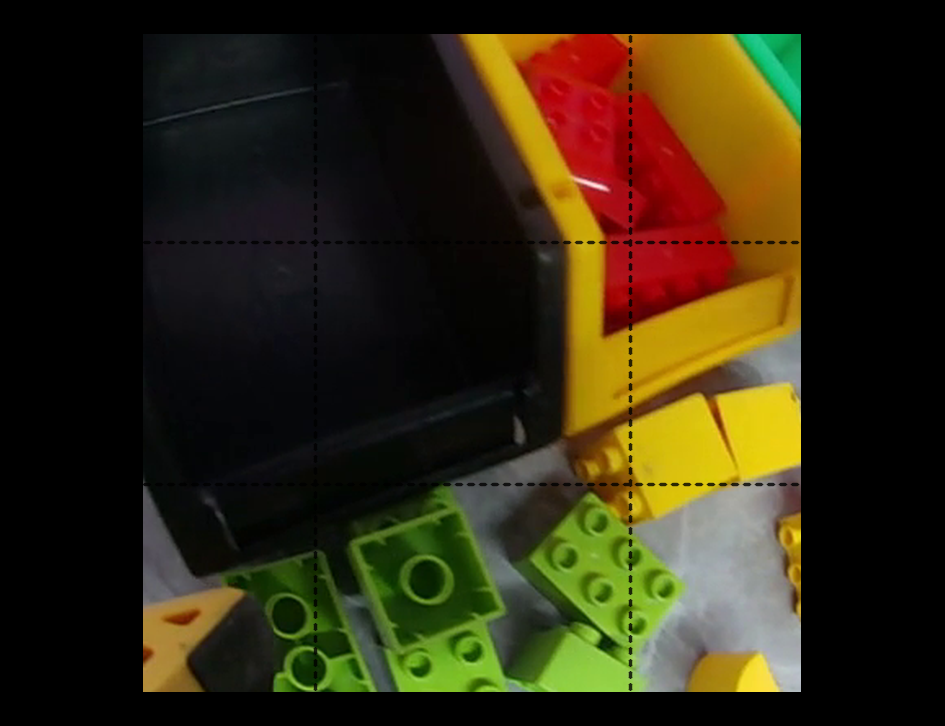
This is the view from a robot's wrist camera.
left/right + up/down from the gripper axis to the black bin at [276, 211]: 0.106 meters to the left, then 0.006 meters up.
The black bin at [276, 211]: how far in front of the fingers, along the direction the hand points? 0.162 meters.
